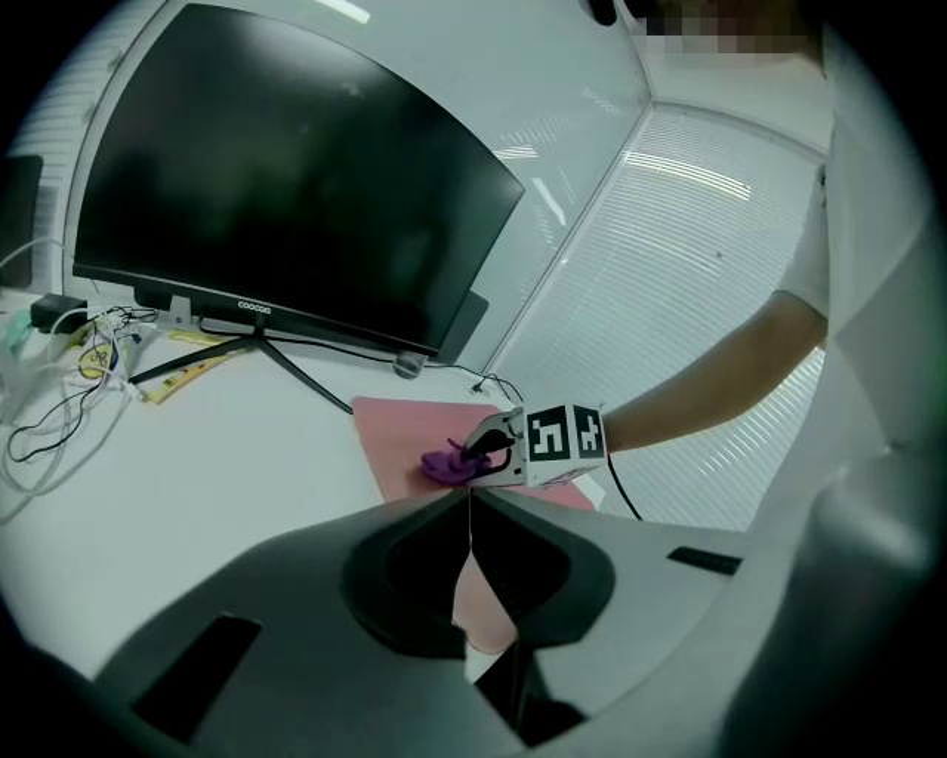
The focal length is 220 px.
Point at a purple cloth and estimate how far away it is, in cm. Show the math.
Position in the image: (455, 467)
Edge pixels: (428, 453), (476, 475)
Size in the image = sqrt((476 - 428)^2 + (475 - 453)^2) = 53 px
Actual size ≈ 7.3 cm
Depth = focal length * actual size / size in the image = 220 * 7.3 / 53 = 30.3 cm
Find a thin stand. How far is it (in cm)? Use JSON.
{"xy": [307, 379], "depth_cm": 31.2}
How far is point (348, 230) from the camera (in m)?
0.233
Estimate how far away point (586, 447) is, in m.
0.193
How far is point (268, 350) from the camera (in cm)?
29.5
